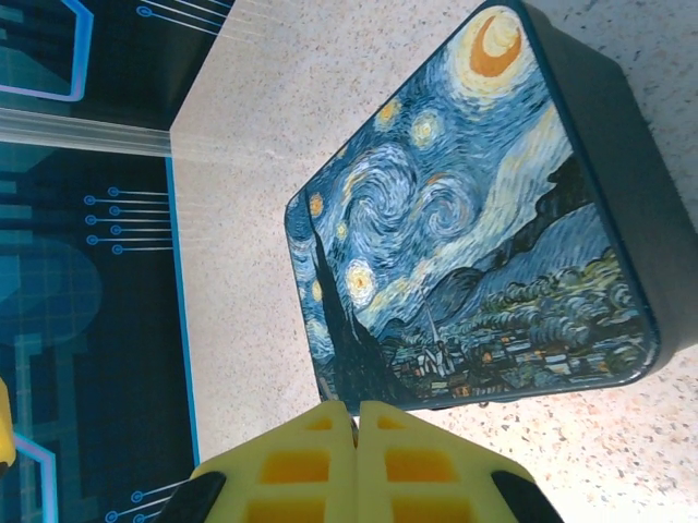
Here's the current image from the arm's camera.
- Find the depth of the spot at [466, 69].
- Its depth is about 5.9 inches.
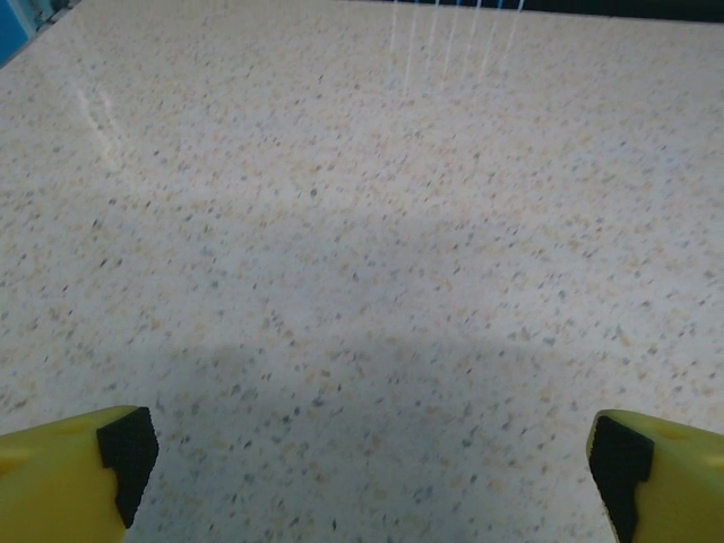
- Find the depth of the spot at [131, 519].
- Its depth is about 3.5 inches.
